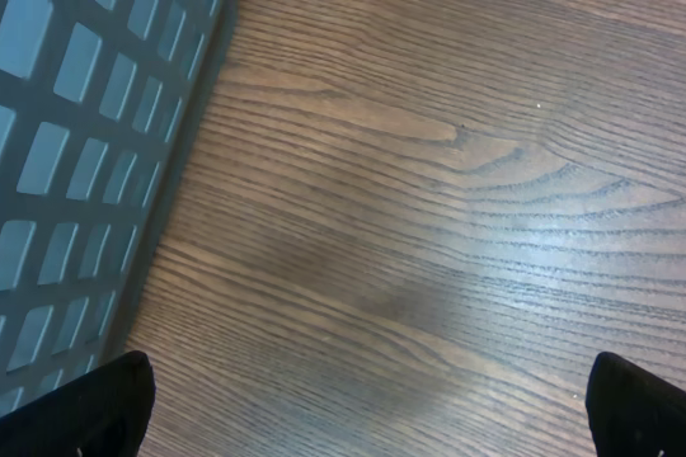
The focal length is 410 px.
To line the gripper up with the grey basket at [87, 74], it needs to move 10.2 cm to the left.
